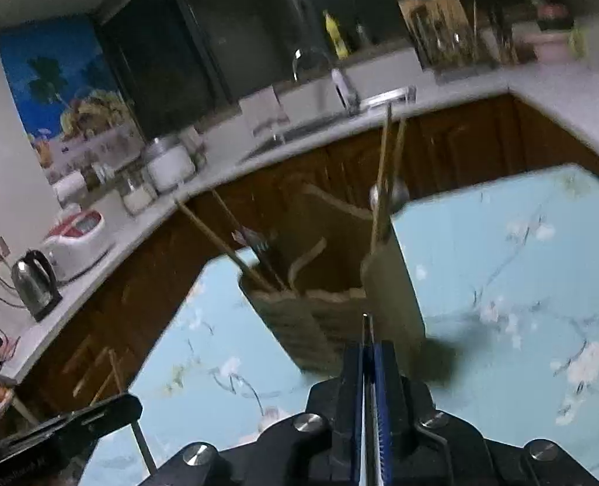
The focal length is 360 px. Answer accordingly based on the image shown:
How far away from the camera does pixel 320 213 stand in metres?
0.335

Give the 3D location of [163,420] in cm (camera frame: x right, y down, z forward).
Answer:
(-19.6, 23.5, 42.4)

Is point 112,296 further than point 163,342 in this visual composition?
Yes

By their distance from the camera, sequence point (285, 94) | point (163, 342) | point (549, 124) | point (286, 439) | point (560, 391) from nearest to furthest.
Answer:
point (286, 439) → point (560, 391) → point (163, 342) → point (549, 124) → point (285, 94)

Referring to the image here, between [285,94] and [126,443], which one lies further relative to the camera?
[285,94]

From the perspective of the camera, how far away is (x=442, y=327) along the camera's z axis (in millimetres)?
353

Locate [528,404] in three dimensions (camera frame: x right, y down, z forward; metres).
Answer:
(0.183, 0.133, 0.229)

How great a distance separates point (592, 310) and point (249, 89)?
2095mm

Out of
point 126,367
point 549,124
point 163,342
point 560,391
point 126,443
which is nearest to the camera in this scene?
point 560,391

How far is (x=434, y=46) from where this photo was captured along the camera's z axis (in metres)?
1.304

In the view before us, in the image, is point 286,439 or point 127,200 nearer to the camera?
point 286,439

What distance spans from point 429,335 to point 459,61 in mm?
1423

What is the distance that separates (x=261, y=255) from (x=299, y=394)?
0.156m

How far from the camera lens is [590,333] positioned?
24.3cm

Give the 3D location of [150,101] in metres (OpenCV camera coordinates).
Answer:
(-1.074, -0.973, 2.230)

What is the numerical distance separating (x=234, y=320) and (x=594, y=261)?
1.690ft

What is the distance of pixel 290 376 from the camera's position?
39.9 cm

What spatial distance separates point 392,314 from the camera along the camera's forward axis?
0.290 meters

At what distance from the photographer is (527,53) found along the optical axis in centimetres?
120.5

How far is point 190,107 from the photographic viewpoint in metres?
2.182

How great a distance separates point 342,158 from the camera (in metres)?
1.343

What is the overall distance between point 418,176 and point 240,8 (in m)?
1.494

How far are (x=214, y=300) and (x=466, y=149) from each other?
3.340 feet
